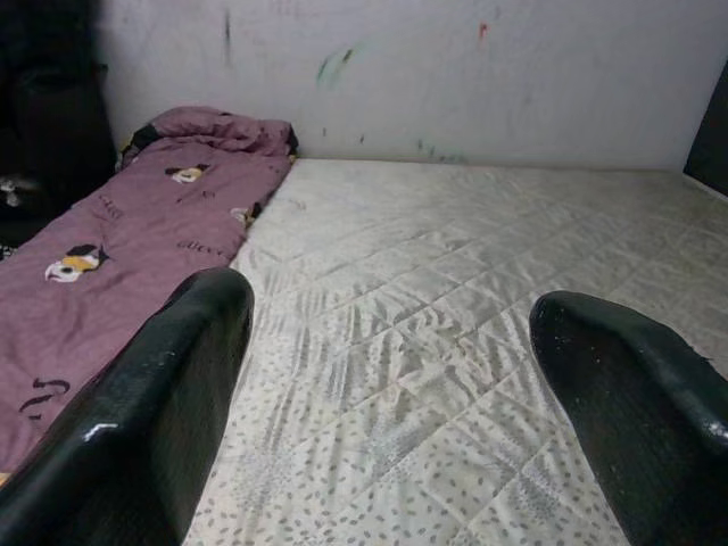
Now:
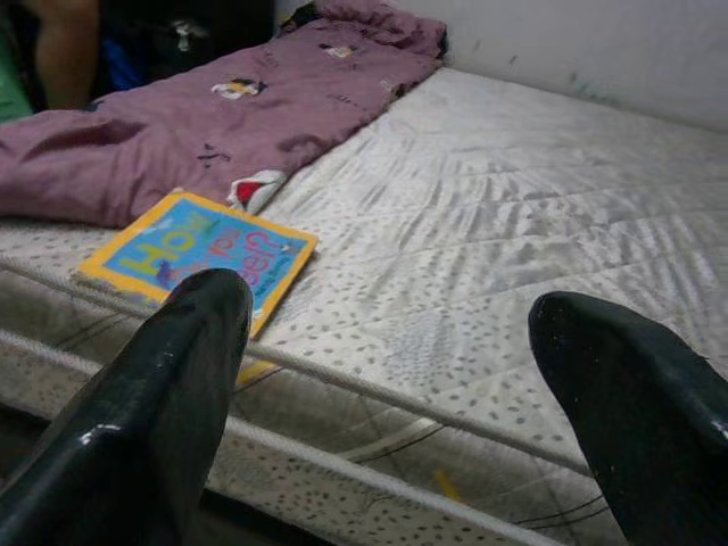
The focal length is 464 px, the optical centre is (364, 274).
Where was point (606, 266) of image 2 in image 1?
[481, 392]
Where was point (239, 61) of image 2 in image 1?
[75, 221]
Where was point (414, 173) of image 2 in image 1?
[280, 325]
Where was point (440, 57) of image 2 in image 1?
[293, 152]
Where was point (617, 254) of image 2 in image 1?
[487, 371]
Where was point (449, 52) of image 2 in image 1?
[300, 145]
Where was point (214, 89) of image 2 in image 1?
[48, 273]
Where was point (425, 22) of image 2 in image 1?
[268, 123]
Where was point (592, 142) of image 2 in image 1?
[449, 219]
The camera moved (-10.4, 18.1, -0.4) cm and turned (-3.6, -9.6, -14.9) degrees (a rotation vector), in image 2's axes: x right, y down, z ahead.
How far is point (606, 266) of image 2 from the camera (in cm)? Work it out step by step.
Match in image 1: (481, 392)
Lens distortion: small
Without the rotation = (481, 392) rotated by (3.6, 9.6, 14.9) degrees = (532, 404)
Parallax in y = 404 − 266 = 138 px
Pixels from centre = 404 − 274 = 130 px
Depth = (focal length × move down − pixels from centre × move ahead) ÷ parallax = (464 × 18.1 − 130 × (-0.4)) ÷ 138 = (8398.4 − (-52)) ÷ 138 = 8450.4 ÷ 138 = 61.2 cm
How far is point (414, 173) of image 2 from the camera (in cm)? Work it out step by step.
Match in image 1: (280, 325)
Lens distortion: small
Without the rotation = (280, 325) rotated by (3.6, 9.6, 14.9) degrees = (352, 282)
Parallax in y = 282 − 173 = 109 px
Pixels from centre = 282 − 274 = 8 px
Depth = (focal length × move down − pixels from centre × move ahead) ÷ parallax = (464 × 18.1 − 8 × (-0.4)) ÷ 109 = (8398.4 − (-3.2)) ÷ 109 = 8401.6 ÷ 109 = 77.1 cm
